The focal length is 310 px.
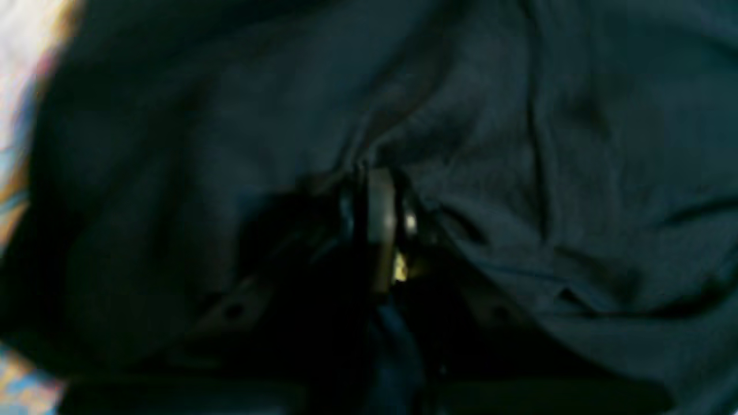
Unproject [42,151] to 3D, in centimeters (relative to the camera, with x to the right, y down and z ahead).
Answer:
(-12.5, -2.2, 11.6)

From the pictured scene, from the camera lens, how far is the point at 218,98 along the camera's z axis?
11.9 centimetres

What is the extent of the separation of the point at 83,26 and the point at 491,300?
170 millimetres

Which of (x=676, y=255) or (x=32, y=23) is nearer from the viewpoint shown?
(x=32, y=23)

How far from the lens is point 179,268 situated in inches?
4.39

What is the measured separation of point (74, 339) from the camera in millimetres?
112

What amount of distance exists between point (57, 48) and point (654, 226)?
0.260 m

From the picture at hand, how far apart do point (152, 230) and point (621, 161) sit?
0.652 feet

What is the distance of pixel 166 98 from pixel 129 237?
0.179 feet

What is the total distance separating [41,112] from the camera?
4.59 inches

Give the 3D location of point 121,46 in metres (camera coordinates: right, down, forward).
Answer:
(-0.097, -0.062, 0.118)

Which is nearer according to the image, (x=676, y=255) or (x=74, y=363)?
(x=74, y=363)

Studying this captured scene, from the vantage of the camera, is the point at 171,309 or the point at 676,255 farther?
the point at 676,255

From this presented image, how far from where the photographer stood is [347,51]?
12.5 cm

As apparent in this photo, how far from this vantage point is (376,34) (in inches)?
4.94

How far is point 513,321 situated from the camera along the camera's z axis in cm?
6.1

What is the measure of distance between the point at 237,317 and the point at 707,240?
0.195m

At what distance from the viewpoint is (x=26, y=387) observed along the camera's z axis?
0.369ft

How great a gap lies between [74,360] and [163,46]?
0.121m

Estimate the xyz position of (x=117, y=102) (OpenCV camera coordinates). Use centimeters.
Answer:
(-9.9, -4.2, 12.0)

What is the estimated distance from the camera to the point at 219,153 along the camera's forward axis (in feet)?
0.375
